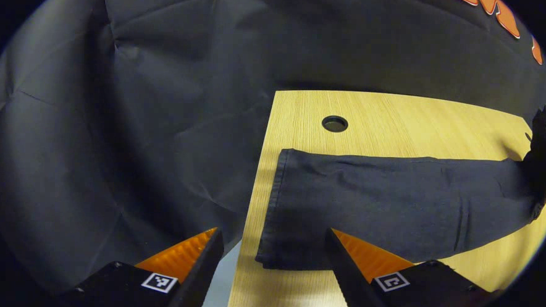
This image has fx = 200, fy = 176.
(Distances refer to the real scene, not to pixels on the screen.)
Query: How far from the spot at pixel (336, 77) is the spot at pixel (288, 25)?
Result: The distance of the spot at pixel (288, 25) from the spot at pixel (336, 77) is about 193 mm.
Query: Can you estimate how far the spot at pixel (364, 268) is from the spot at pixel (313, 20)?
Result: The straight-line distance between the spot at pixel (313, 20) and the spot at pixel (364, 268) is 440 mm.
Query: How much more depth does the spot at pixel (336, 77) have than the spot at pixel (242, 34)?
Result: The spot at pixel (336, 77) is farther from the camera than the spot at pixel (242, 34) by 86 mm.
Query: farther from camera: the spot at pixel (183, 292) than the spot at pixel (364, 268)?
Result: Nope
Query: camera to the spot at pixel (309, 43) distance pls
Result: The spot at pixel (309, 43) appears at a camera distance of 365 mm.
